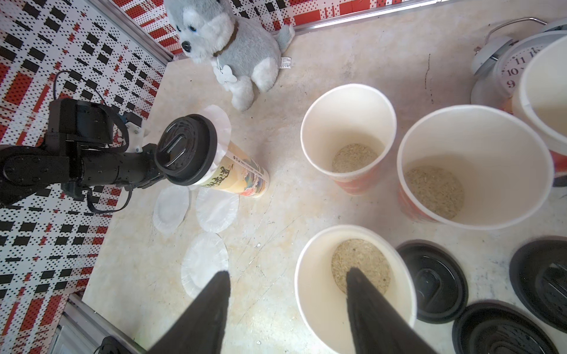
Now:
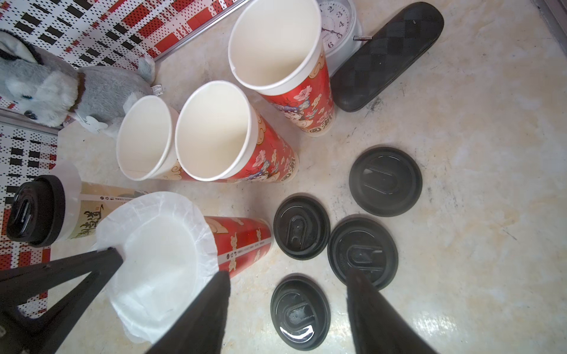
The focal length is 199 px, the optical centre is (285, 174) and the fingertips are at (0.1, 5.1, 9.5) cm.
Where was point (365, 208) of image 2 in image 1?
[530, 304]
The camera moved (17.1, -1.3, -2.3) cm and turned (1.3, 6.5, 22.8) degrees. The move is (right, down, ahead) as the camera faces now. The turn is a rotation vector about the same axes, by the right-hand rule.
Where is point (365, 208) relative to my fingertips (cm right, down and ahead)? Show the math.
Match in image 1: (530, 304)
Lens distortion: small
Without the rotation = (530, 304) rotated by (-1.3, -6.5, -22.8) degrees = (509, 204)
Shift in x = 509 - 365 = 144 px
Pixels from centre = 509 - 285 = 224 px
Depth = (focal length * move right - pixels from centre * move ahead) / shift = (199 * 17.1 - 224 * (-2.3)) / 144 = (3402.9 - (-515.2)) / 144 = 3918.1 / 144 = 27.2 cm
Right of the camera ~ 10.9 cm
Down from the camera ~ 4.4 cm
From the fingertips = (right, down, depth) - fingertips = (10.9, 4.4, 27.2) - (0.1, 5.1, 9.5) = (10.8, -0.7, 17.7) cm
Between the fingers? no
